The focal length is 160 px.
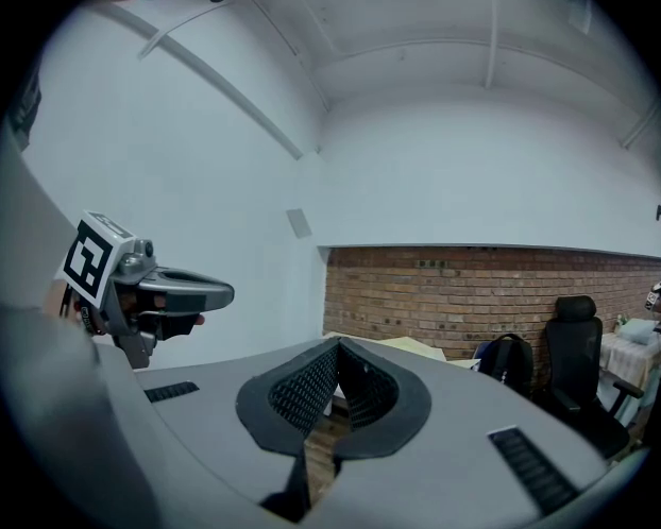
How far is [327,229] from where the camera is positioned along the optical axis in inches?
46.94

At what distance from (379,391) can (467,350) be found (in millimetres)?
1217

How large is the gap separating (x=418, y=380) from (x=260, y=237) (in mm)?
1049

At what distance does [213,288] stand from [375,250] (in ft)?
3.66

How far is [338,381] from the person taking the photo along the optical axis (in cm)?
9.9

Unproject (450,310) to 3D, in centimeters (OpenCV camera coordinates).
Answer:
(77.1, 30.5, 87.2)

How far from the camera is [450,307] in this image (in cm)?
87.6

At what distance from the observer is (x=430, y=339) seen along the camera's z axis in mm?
903

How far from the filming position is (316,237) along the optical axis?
120.9cm

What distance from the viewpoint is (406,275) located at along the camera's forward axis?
3.404 feet

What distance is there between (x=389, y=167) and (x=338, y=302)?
109.9 cm

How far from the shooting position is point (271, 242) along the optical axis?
1.04m

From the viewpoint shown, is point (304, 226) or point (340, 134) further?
point (340, 134)

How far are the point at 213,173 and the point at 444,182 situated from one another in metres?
1.37

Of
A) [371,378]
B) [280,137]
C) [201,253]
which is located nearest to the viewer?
[371,378]

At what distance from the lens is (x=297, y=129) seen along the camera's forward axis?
1.07 metres

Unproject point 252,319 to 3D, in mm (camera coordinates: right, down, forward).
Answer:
(-478, 335, 908)

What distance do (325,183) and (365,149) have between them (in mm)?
437

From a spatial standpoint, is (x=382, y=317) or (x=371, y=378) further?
(x=382, y=317)

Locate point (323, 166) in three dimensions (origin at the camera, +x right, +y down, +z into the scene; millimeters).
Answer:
(-67, -871, 1290)

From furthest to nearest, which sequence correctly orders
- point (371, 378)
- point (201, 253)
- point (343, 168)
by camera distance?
1. point (343, 168)
2. point (201, 253)
3. point (371, 378)

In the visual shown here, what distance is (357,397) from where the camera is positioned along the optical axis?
0.08 metres

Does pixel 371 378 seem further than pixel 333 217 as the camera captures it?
No
